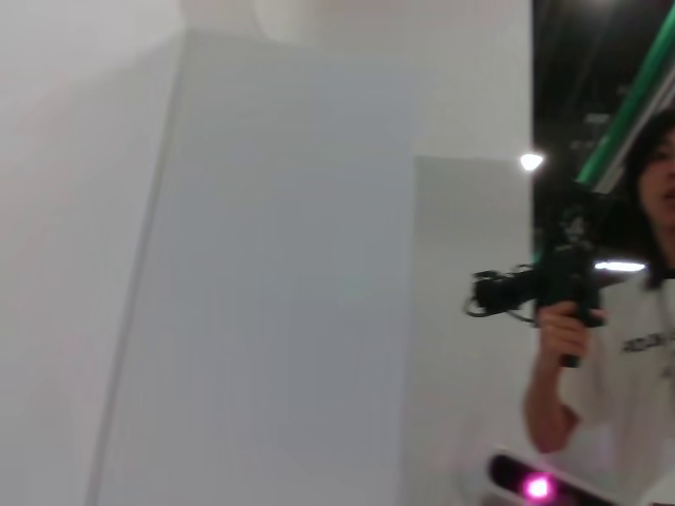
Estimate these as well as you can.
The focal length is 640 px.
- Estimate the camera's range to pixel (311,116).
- roughly 1036 millimeters
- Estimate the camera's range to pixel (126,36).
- roughly 878 millimeters
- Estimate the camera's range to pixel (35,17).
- roughly 658 millimeters
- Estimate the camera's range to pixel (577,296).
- roughly 1047 millimeters
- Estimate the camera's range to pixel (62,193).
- roughly 724 millimeters
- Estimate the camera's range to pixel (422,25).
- roughly 2572 millimeters
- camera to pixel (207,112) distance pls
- roughly 1039 millimeters
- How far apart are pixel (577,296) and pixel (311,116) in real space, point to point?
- roughly 519 millimeters
